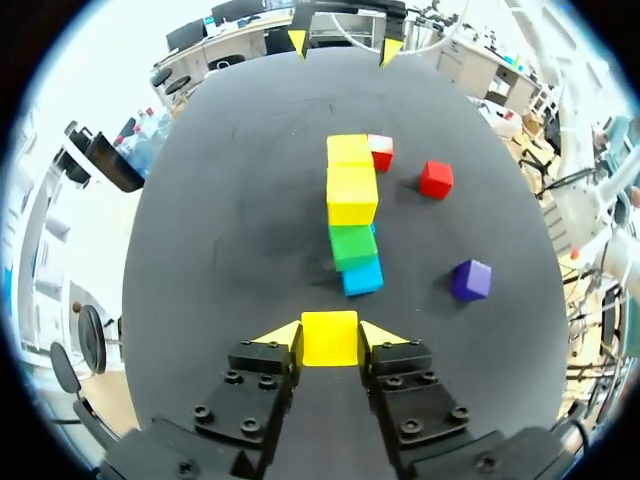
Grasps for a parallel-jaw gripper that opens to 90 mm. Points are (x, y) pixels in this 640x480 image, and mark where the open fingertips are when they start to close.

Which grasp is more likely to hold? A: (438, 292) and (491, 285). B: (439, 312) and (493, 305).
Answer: A

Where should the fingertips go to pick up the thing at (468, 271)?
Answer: [[447, 247], [487, 313]]

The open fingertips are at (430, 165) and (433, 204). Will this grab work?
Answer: Yes

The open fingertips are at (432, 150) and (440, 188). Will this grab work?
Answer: No

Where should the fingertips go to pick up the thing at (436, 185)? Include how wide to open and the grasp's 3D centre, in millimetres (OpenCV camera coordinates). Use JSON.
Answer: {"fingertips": [[412, 179], [452, 188]], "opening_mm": 55, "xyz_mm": [125, -73, 225]}

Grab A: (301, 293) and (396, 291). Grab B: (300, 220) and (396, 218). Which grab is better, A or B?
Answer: B

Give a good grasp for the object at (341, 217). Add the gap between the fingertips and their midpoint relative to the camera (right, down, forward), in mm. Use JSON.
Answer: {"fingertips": [[312, 218], [385, 209]], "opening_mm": 55, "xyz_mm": [15, -23, 153]}

